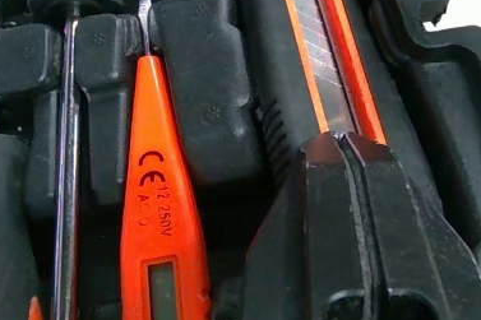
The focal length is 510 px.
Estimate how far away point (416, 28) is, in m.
0.12
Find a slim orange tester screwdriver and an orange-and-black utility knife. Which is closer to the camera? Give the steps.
Slim orange tester screwdriver: at (155, 237), depth ≈ 10.4 cm
Orange-and-black utility knife: at (296, 9), depth ≈ 12.4 cm
Depths: 10.4 < 12.4
Closer to the camera: slim orange tester screwdriver
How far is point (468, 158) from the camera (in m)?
0.11
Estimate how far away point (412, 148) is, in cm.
11.2
